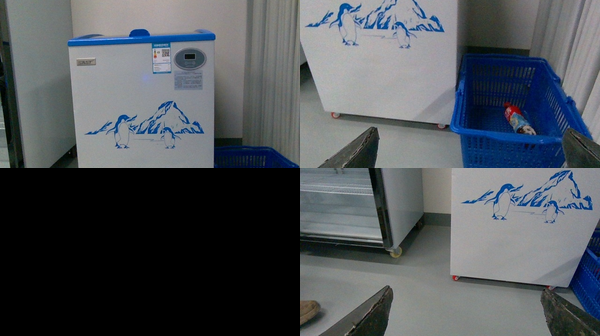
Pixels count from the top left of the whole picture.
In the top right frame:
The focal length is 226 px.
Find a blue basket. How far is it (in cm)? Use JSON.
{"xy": [506, 159], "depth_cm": 62.0}
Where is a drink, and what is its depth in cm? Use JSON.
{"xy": [518, 120], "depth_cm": 81.9}
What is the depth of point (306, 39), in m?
0.721
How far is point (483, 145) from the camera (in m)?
0.599
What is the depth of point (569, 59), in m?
0.681
